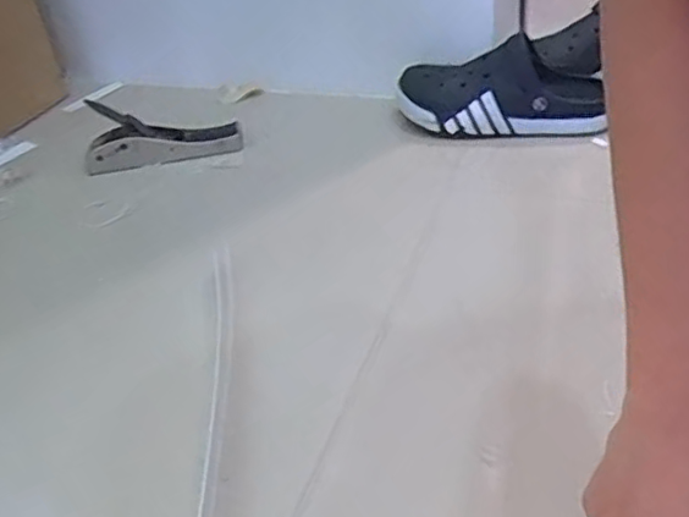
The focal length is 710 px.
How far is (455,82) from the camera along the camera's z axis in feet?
2.974

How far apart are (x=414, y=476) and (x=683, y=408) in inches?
9.00

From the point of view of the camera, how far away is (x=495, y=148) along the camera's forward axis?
34.85 inches

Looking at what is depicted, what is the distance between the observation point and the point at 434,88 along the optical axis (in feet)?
3.001

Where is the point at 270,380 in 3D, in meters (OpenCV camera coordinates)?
(-0.060, 0.099, 0.577)

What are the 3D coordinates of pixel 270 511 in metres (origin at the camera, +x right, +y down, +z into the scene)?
(-0.051, 0.175, 0.491)

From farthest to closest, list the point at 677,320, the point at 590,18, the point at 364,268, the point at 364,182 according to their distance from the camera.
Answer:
the point at 590,18 > the point at 364,182 > the point at 364,268 > the point at 677,320

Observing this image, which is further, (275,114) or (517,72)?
(275,114)

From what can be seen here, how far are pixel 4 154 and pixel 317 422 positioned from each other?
2.280ft

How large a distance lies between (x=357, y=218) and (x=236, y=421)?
28.8cm

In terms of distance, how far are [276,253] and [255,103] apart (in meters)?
0.407

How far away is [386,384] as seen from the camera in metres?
0.581

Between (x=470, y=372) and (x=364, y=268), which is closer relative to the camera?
(x=470, y=372)

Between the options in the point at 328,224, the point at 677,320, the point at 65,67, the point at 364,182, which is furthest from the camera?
the point at 65,67

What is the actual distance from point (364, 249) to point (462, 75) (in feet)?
1.063

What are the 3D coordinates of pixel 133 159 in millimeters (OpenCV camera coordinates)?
(-273, -128, 919)

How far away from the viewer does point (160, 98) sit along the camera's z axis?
3.658 feet

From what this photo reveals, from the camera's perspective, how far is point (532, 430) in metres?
0.534

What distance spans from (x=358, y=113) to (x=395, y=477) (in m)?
0.632

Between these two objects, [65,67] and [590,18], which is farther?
[65,67]

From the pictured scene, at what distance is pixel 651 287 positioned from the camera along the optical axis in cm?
33.7

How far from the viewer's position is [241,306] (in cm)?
63.2

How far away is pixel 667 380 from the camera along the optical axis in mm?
332
